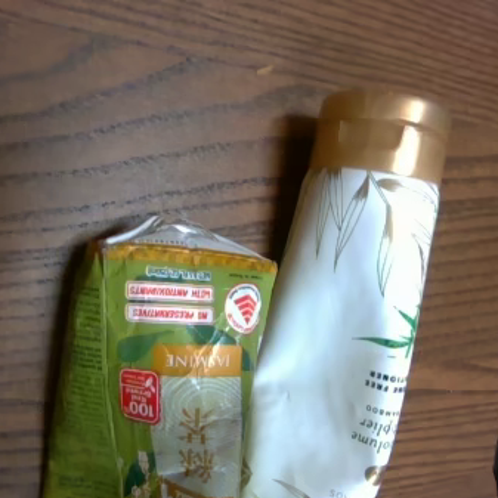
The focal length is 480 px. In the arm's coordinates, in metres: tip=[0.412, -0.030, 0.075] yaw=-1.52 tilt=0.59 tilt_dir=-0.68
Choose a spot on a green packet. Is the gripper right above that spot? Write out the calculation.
Green packet: pixel (172, 285)
Where the gripper would land: (173, 387)
Offset right in the picture ~ -0.001 m
Offset up in the picture ~ 0.027 m
Picture right, in the arm's axes = (cos(yaw), sin(yaw)) = (cos(-1.52), sin(-1.52)) = (0.051, -0.999)
Picture up, in the arm's axes = (-sin(yaw), cos(yaw)) = (0.999, 0.051)
Move = offset right * picture right + offset up * picture up = -0.001 * (0.051, -0.999) + 0.027 * (0.999, 0.051) = (0.027, 0.002) m
Target = tip + move = (0.412, -0.030) + (0.027, 0.002) = (0.439, -0.028) m
Distance to move = sqrt(0.027**2 + 0.002**2) = 0.027 m
Lined up (within 0.02 m)? 0.027 >= 0.02, so no
